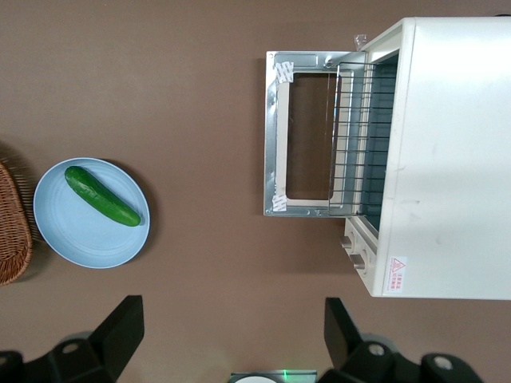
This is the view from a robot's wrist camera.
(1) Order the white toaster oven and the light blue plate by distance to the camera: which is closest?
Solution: The white toaster oven.
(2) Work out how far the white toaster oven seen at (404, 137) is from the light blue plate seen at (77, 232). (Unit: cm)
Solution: 61.4 centimetres.
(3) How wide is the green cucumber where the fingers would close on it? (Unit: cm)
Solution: 4.1 centimetres.
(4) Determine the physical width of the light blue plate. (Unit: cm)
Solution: 22.5 centimetres.
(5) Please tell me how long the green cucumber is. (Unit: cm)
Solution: 16.1 centimetres.
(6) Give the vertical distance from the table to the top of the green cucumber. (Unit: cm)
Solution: 4.2 centimetres.
